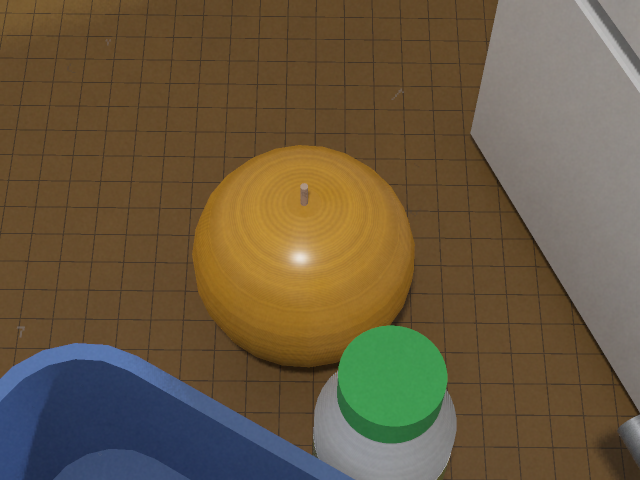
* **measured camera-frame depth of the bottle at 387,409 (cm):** 33.2
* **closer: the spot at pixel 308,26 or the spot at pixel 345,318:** spot at pixel 345,318
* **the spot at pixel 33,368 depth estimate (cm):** 36.8
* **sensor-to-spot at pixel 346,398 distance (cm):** 33.3
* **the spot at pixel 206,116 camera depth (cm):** 51.3
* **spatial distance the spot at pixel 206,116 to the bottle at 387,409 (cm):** 21.5
